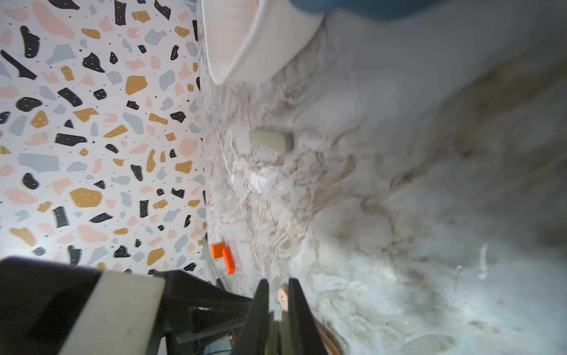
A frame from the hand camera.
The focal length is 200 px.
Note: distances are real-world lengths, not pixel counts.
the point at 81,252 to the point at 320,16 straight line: 78.4 cm
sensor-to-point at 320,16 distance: 16.5 cm
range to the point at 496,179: 9.2 cm
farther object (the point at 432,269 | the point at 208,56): the point at 208,56
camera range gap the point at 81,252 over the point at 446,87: 45.7 cm
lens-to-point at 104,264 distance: 59.5 cm
